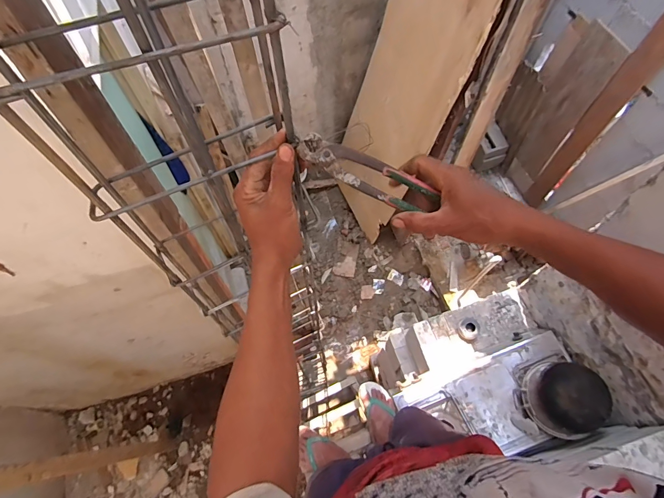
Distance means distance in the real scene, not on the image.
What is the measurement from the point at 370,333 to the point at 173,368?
4.304ft

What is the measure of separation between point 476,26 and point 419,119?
617 mm

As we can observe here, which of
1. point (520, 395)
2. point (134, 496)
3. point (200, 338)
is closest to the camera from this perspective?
point (520, 395)

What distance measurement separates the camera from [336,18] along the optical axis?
214.6cm

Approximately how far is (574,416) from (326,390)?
1401 millimetres

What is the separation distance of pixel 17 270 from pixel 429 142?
5.771 ft

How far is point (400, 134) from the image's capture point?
2.290 m

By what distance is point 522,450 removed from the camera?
134.1cm

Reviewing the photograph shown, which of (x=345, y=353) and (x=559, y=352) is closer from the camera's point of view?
(x=559, y=352)

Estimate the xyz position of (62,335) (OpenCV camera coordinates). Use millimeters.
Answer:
(-1080, 346, 1494)

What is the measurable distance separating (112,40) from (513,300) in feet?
6.299

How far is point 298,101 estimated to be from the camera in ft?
8.541

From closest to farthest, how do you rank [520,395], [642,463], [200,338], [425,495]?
1. [425,495]
2. [642,463]
3. [520,395]
4. [200,338]

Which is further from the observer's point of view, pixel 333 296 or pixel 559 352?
pixel 333 296

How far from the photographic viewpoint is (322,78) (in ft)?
8.106

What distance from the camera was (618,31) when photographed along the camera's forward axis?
1.955m

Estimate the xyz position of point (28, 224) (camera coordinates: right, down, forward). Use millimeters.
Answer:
(-719, -58, 883)

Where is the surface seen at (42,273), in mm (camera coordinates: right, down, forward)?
(-827, 71, 1067)

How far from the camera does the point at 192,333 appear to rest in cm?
189.3

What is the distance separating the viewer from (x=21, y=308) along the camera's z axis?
3.926 feet

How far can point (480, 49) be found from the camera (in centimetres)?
146.0

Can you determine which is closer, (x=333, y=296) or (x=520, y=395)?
(x=520, y=395)

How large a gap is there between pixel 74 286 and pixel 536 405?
159.0 centimetres
